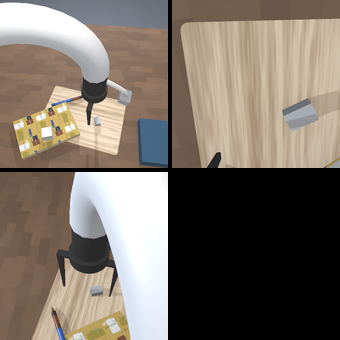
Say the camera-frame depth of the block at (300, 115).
In this image, the depth of the block at (300, 115) is roughly 135 mm.
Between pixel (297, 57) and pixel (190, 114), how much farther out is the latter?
The depth gap between pixel (297, 57) and the farther pixel (190, 114) is 24 mm.
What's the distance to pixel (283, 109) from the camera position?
From where the picture was taken, pixel (283, 109) is about 150 mm away.
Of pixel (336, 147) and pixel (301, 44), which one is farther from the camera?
Depth comparison of pixel (301, 44) and pixel (336, 147): the farther is pixel (336, 147).
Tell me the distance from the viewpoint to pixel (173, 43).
Pixel (173, 43) is at a depth of 144 mm.
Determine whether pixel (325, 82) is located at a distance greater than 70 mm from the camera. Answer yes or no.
Yes
